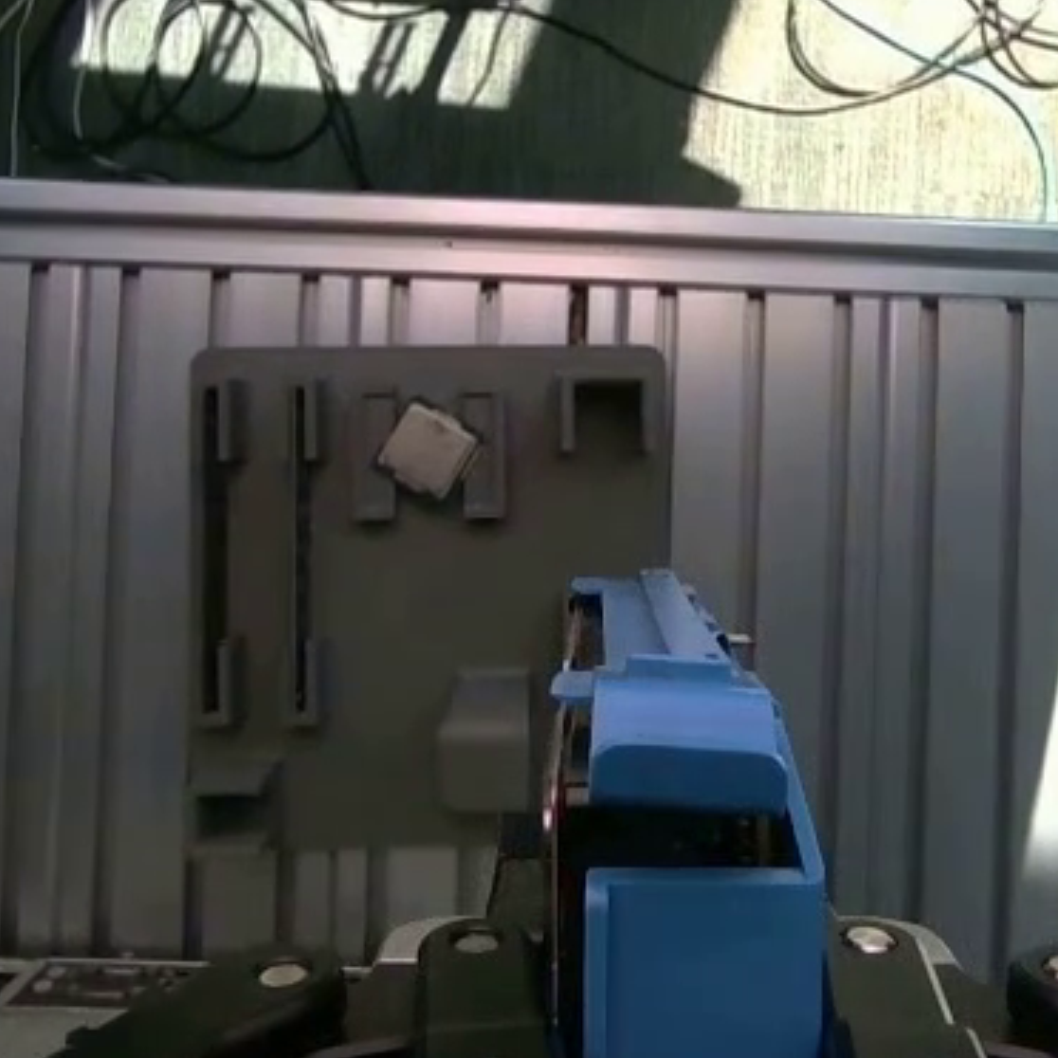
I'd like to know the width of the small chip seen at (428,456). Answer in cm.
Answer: 3.6cm
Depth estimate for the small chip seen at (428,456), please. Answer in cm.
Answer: 48.3cm
